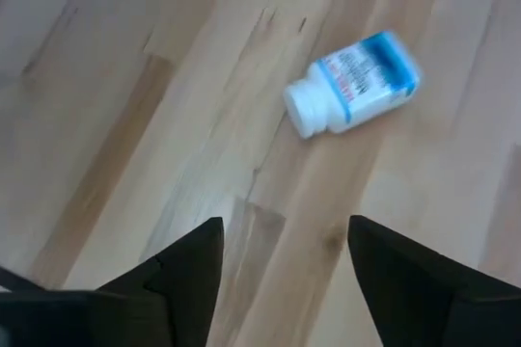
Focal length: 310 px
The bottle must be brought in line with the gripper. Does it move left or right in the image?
left

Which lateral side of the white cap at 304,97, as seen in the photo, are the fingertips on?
left

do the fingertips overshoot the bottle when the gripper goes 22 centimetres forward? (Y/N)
Y

